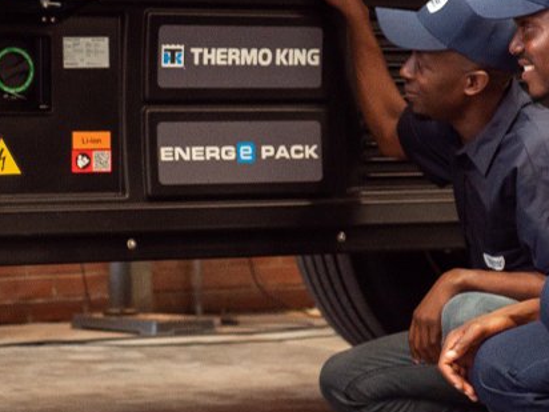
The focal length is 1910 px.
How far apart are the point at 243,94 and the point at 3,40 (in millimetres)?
557

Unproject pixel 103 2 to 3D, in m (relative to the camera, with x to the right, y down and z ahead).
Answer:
(-0.37, -0.44, 4.15)

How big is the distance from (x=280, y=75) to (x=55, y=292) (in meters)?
4.41

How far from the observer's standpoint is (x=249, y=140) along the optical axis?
4287mm

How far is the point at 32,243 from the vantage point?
4.10 metres

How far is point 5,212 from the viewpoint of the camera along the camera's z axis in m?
4.05

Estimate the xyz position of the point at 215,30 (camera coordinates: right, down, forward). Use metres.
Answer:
(-0.13, -0.39, 4.25)

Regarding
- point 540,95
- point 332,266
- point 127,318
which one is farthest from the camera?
point 127,318

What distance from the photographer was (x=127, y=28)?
4181 millimetres

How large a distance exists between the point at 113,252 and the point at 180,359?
3.07 metres

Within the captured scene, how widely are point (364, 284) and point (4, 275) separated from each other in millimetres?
3311

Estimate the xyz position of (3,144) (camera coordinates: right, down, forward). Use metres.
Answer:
(-0.58, -0.13, 4.08)

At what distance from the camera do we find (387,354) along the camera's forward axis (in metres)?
4.34

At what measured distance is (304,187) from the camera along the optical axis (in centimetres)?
434

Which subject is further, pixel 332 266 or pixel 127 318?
pixel 127 318

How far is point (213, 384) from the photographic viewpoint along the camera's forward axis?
6483mm

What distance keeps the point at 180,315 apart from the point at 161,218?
4504 millimetres

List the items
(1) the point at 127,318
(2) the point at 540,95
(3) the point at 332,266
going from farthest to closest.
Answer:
(1) the point at 127,318 > (3) the point at 332,266 > (2) the point at 540,95

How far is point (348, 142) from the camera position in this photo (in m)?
4.39

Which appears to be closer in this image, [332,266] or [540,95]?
[540,95]

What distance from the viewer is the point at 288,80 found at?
4.33 m

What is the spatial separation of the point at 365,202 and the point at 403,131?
214mm
